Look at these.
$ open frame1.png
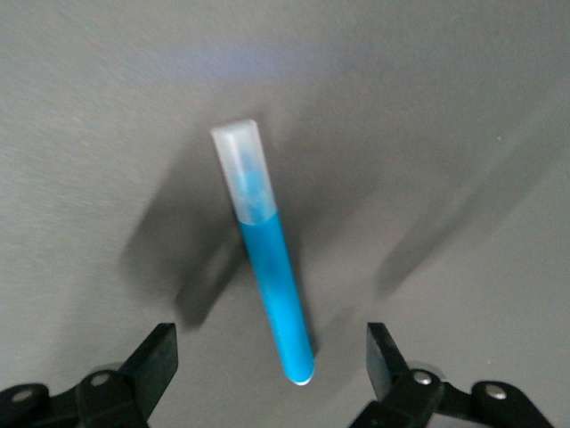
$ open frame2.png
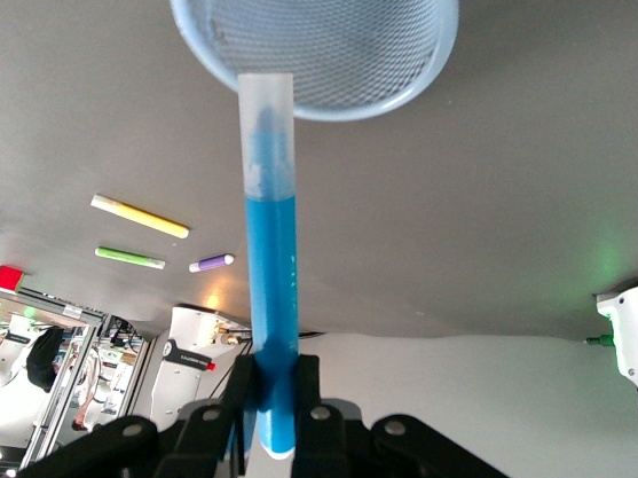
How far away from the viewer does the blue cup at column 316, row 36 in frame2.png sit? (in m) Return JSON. {"result_m": 0.175}
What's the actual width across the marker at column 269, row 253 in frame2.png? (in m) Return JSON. {"result_m": 0.016}
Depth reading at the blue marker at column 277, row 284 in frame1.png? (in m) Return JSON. {"result_m": 0.147}
